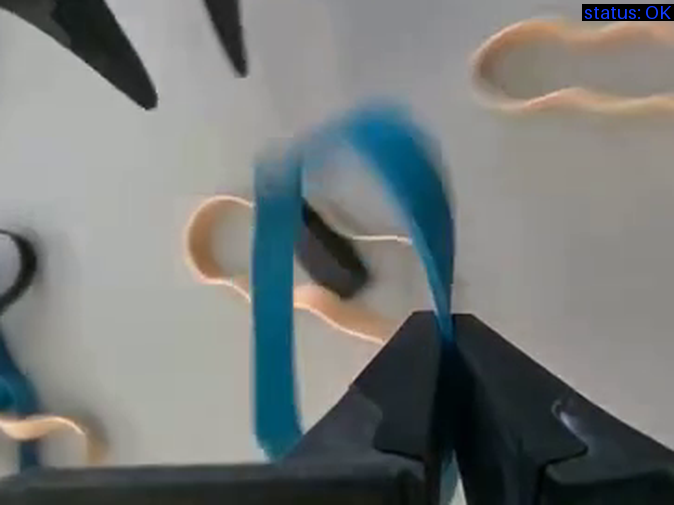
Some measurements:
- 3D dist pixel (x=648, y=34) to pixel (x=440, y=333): 23 cm
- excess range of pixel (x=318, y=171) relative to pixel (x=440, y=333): 22 cm
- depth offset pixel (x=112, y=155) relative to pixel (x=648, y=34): 11 cm
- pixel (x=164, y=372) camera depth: 35 cm
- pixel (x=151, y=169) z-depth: 36 cm
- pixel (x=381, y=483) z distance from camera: 3 cm
